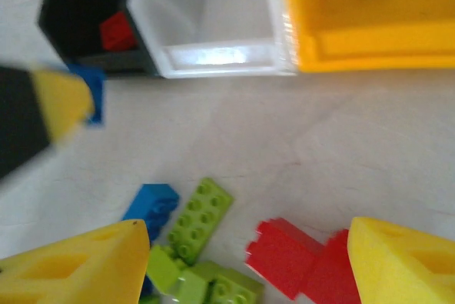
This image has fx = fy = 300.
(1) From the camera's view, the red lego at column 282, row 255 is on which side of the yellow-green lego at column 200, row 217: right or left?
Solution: right
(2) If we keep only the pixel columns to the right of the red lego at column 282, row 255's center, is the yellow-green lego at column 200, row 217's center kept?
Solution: no
